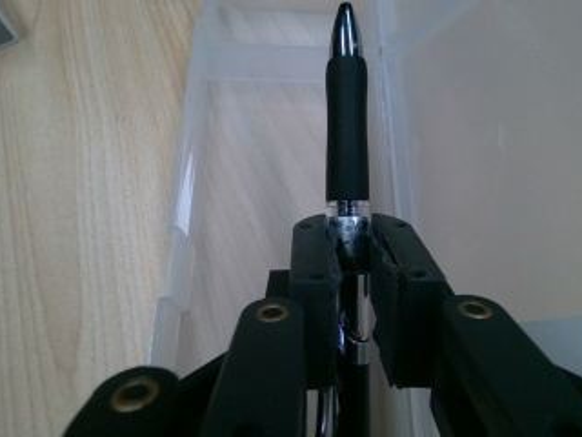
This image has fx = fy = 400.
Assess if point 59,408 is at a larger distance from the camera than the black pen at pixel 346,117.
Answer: yes
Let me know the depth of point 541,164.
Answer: 0.156 meters
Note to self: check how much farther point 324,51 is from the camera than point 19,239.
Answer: 0.032 meters
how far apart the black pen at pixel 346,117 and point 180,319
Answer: 0.084 meters
